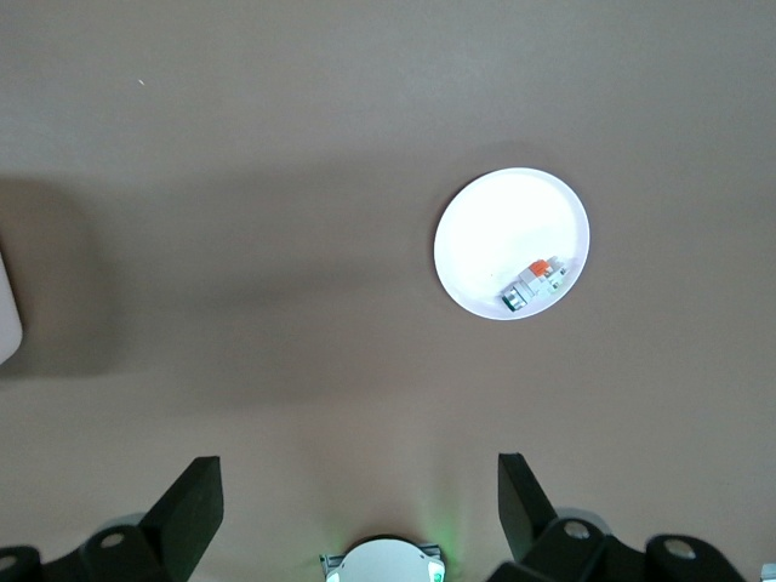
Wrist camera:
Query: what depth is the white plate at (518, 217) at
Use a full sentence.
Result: In this image, the depth of the white plate at (518, 217) is roughly 55.5 cm.
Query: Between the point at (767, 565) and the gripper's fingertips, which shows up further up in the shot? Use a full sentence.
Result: The gripper's fingertips are further up in the shot.
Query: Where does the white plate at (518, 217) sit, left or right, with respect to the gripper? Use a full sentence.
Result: To bring the tool in line with the white plate at (518, 217), nudge it right.
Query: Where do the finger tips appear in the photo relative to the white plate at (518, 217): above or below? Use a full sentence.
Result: The finger tips appear below the white plate at (518, 217) in the photo.
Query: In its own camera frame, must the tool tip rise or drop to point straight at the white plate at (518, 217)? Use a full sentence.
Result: In image space, the end effector points at the white plate at (518, 217) after moving up.
